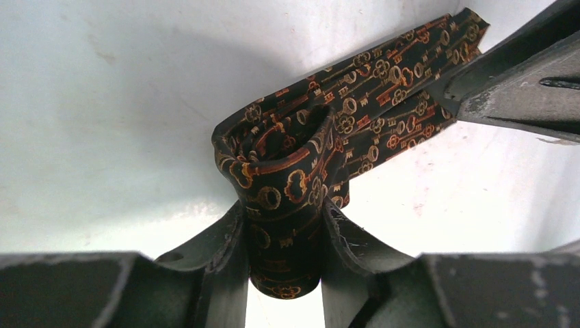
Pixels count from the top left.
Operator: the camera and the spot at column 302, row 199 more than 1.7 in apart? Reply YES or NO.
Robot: YES
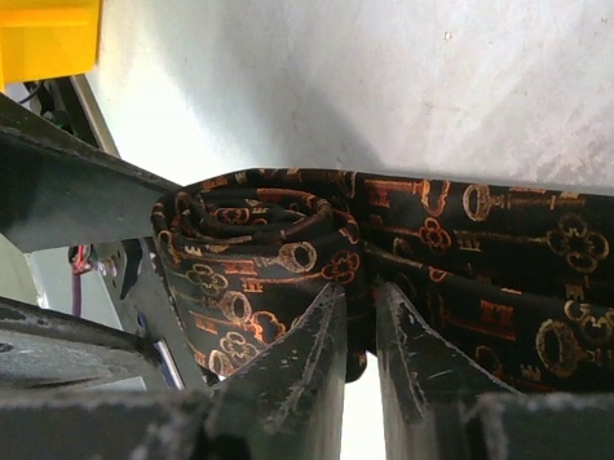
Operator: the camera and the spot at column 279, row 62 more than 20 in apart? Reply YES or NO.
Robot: NO
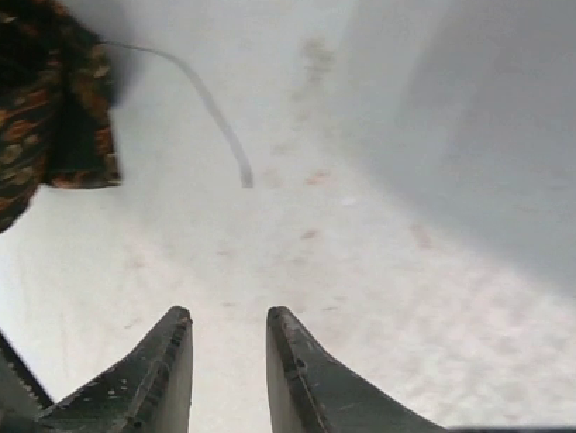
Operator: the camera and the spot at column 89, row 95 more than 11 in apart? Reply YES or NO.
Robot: NO
